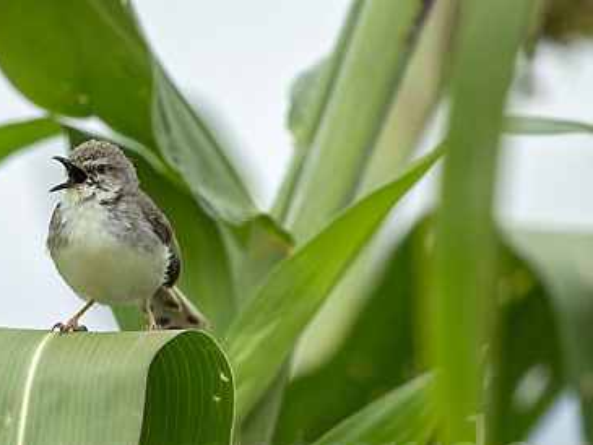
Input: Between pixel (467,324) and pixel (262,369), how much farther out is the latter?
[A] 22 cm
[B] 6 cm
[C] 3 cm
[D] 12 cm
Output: [A]
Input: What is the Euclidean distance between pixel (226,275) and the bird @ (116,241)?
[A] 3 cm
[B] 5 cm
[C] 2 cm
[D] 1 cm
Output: [B]
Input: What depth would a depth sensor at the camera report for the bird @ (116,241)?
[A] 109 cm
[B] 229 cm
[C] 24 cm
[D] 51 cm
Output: [D]
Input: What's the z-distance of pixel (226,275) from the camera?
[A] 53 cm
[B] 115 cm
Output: [A]
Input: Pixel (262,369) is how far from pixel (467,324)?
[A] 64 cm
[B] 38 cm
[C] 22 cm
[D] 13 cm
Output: [C]
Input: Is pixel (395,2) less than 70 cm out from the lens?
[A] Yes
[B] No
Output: [A]
